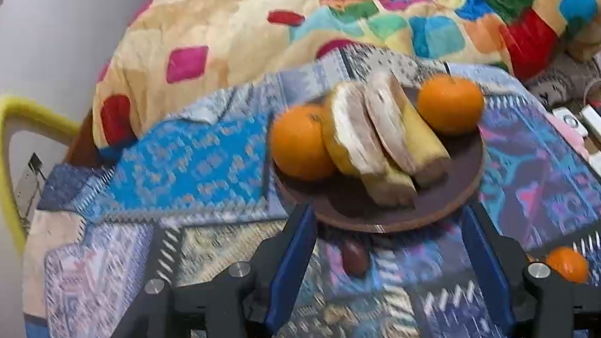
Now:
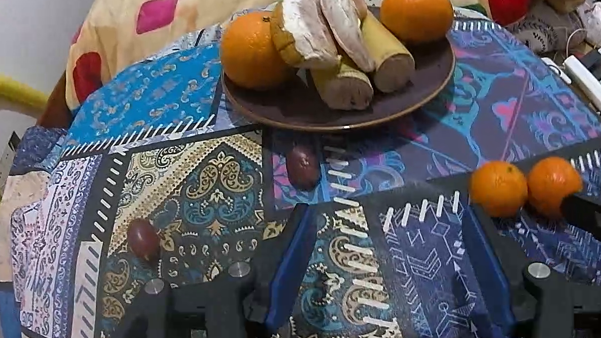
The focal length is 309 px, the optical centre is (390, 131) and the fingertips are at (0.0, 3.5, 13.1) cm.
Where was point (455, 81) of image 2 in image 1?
[484, 167]
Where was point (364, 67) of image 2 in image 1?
[407, 170]
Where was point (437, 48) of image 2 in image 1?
[469, 137]
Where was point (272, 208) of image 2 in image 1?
[331, 293]
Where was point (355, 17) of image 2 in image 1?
[399, 122]
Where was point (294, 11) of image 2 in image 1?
[345, 119]
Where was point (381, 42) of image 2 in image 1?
[421, 141]
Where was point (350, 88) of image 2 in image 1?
[396, 192]
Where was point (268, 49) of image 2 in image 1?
[320, 152]
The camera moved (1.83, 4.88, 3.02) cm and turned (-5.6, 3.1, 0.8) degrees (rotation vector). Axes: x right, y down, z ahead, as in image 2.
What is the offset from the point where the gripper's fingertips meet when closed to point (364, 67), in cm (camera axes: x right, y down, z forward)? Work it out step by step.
Same point in image 1: (407, 170)
Lens distortion: small
With the camera's turn undone = (407, 170) rotated by (5.6, -3.1, -0.8) degrees = (391, 139)
Parallax in y = 139 − 67 = 72 px
Pixels from centre = 139 − 131 = 8 px
Depth = (focal length × move down − pixels from centre × move ahead) ÷ parallax = (309 × 4.88 − 8 × 3.02) ÷ 72 = (1507.92 − 24.16) ÷ 72 = 1483.76 ÷ 72 = 20.6 cm
Right of the camera = (x − centre x) × depth ÷ focal length = (364 − 390) × 20.6 ÷ 309 = -1.7 cm
Down from the camera = (y − centre y) × depth ÷ focal length = (67 − 131) × 20.6 ÷ 309 = -4.3 cm
Offset = (right, down, depth) − fingertips = (-1.7, -4.3, 20.6) − (0.0, 3.5, 13.1) = (-1.7, -7.8, 7.5) cm
Between the fingers? no
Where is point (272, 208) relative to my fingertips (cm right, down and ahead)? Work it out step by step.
Same point in image 1: (331, 293)
Lens distortion: too large to triangulate
Depth ≈ 16.4 cm
Right of the camera ≈ -6.7 cm
Down from the camera ≈ 4.4 cm
Offset = (right, down, depth) − fingertips = (-6.7, 4.4, 16.4) − (0.0, 3.5, 13.1) = (-6.7, 0.9, 3.3) cm
Between the fingers? no
